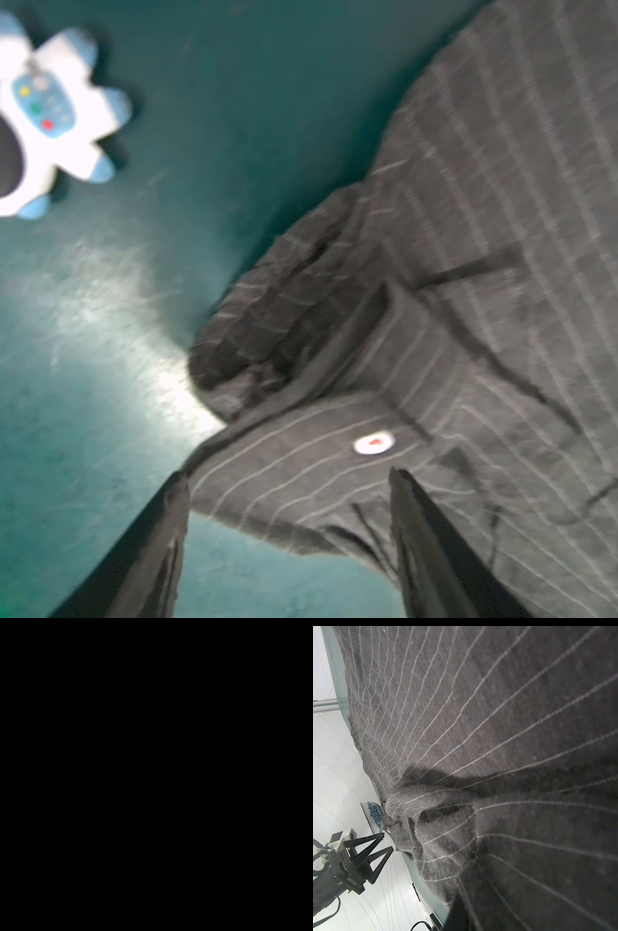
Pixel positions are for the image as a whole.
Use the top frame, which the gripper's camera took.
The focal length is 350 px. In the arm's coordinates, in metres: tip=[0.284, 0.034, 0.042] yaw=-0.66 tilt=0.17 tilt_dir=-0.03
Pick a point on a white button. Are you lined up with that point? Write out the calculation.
White button: pixel (375, 442)
Spot straight below the gripper: (279, 461)
Gap right in the image ≈ 0.031 m
Gap up in the image ≈ 0.005 m
Image right, in the arm's axes = (cos(yaw), sin(yaw)) = (cos(-0.66), sin(-0.66)) = (0.790, -0.613)
Image up, in the arm's axes = (-sin(yaw), cos(yaw)) = (0.613, 0.790)
Move = gap right × image right + gap up × image up = 0.031 × (0.790, -0.613) + 0.005 × (0.613, 0.790) = (0.028, -0.015) m
Goal = tip + move = (0.284, 0.034) + (0.028, -0.015) = (0.312, 0.019) m
Distance to move = √(0.028² + (-0.015)²) = 0.032 m
Lined up (within 0.02 m)? 0.032 ≥ 0.02, so no
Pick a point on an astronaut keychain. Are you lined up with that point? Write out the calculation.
Astronaut keychain: pixel (13, 139)
Spot straight below the gripper: (279, 461)
Gap right in the image ≈ -0.059 m
Gap up in the image ≈ 0.086 m
Image right, in the arm's axes = (cos(yaw), sin(yaw)) = (cos(-0.66), sin(-0.66)) = (0.790, -0.613)
Image up, in the arm's axes = (-sin(yaw), cos(yaw)) = (0.613, 0.790)
Move = gap right × image right + gap up × image up = -0.059 × (0.790, -0.613) + 0.086 × (0.613, 0.790) = (0.006, 0.104) m
Goal = tip + move = (0.284, 0.034) + (0.006, 0.104) = (0.290, 0.138) m
Distance to move = √(0.006² + 0.104²) = 0.104 m
Lined up (within 0.02 m)? 0.104 ≥ 0.02, so no
